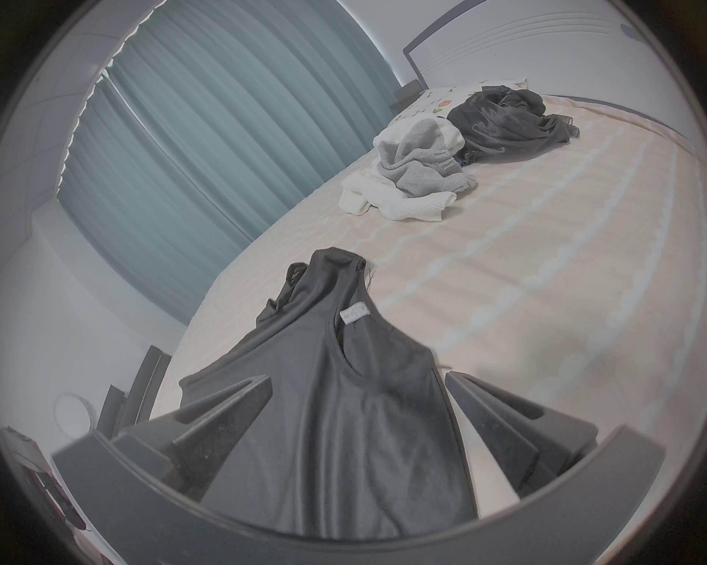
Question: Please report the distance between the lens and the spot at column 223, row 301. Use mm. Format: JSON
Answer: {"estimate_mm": 682}

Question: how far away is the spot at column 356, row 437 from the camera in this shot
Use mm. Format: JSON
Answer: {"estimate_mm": 135}

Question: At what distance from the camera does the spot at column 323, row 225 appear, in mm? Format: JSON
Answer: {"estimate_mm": 517}

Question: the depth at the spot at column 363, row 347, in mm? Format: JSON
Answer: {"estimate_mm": 192}

